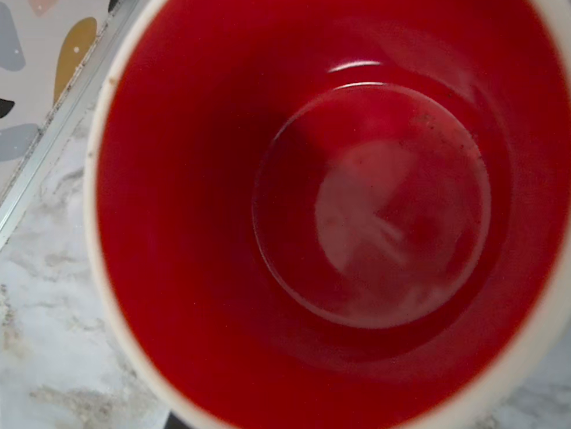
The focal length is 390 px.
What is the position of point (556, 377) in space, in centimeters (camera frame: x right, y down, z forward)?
(8.6, 4.8, 14.1)

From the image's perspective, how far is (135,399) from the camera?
0.169 meters

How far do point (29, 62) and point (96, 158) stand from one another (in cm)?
19.4

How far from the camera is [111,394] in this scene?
171 mm

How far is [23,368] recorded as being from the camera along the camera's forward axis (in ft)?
0.596

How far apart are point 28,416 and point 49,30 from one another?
0.644 ft

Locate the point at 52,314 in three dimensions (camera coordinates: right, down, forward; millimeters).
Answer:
(-112, 44, 181)

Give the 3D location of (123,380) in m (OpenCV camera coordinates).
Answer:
(-0.072, 0.067, 0.171)

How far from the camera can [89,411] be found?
173 millimetres

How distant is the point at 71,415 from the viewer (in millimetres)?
174

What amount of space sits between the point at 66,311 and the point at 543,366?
7.50 inches

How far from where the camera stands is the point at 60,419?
0.175m

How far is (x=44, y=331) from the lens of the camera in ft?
0.594

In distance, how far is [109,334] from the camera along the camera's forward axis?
0.174 meters

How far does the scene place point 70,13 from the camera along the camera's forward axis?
0.720ft
